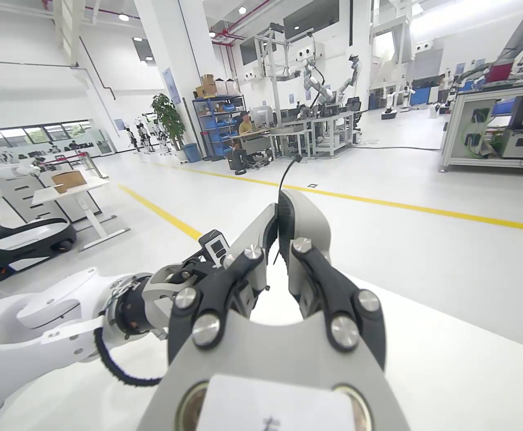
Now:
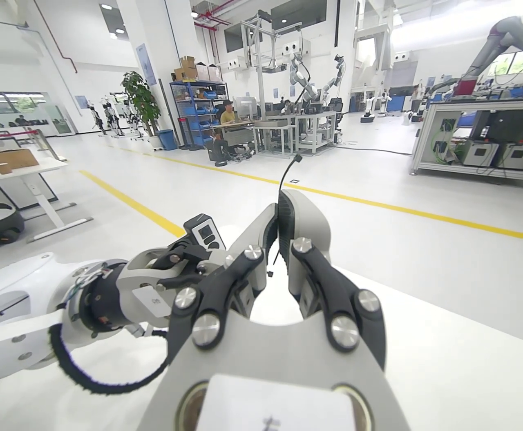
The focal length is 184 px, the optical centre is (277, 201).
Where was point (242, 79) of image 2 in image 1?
[258, 89]
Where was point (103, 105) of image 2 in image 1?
[137, 126]
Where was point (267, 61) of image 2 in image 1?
[280, 69]
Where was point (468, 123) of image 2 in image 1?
[507, 110]
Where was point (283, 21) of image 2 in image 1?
[296, 28]
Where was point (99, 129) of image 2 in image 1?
[134, 148]
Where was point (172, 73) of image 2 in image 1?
[194, 91]
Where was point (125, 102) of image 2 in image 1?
[154, 121]
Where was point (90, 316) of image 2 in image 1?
[123, 321]
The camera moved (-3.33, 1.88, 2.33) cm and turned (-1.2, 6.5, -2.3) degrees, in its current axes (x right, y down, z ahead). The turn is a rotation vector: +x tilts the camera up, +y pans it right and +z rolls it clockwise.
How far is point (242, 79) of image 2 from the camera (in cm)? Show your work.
In image 1: (258, 89)
Lens distortion: small
With the camera's turn undone = (258, 89) rotated by (1.2, -6.5, 2.3) degrees = (241, 81)
Parallax in y = 81 − 79 = 2 px, too small to triangulate
Estimated depth ≈ 525.4 cm
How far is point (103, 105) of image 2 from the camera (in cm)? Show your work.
In image 1: (137, 126)
Lens distortion: small
With the camera's turn undone = (137, 126) rotated by (1.2, -6.5, 2.3) degrees = (103, 107)
Parallax in y = 107 − 105 = 2 px, too small to triangulate
Estimated depth ≈ 559.9 cm
